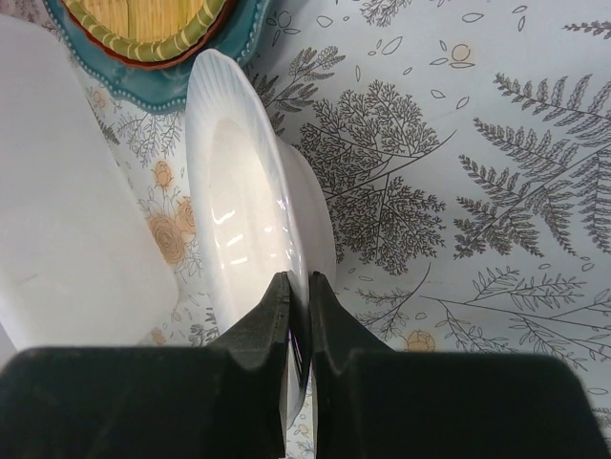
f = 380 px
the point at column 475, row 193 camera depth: 18.4 cm.
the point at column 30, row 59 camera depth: 26.0 cm.
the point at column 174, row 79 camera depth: 22.5 cm.
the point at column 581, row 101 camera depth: 15.2 cm.
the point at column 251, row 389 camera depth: 4.7 cm.
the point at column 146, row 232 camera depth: 31.0 cm.
